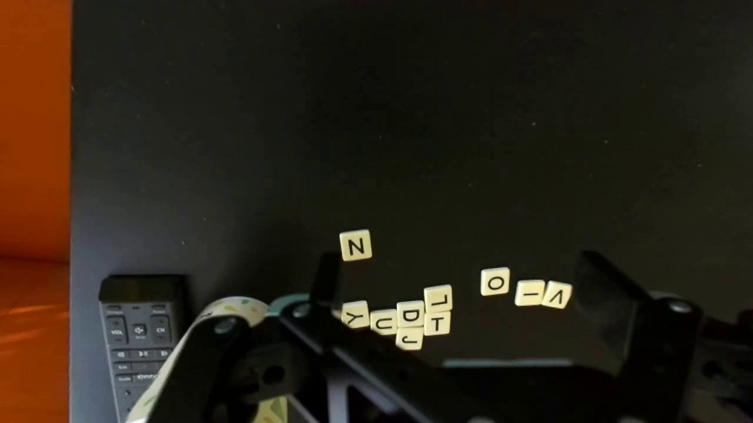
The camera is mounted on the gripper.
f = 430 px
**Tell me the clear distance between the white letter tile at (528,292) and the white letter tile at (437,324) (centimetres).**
5 centimetres.

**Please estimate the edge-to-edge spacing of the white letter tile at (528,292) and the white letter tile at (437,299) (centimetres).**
5 centimetres.

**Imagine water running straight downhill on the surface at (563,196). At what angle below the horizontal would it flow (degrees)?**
0 degrees.

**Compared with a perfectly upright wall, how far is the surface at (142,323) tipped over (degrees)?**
84 degrees.

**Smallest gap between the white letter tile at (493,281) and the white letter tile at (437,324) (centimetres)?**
3 centimetres.

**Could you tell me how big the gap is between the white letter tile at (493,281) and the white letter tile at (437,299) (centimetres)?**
2 centimetres.

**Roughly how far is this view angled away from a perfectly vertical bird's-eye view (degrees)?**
22 degrees.

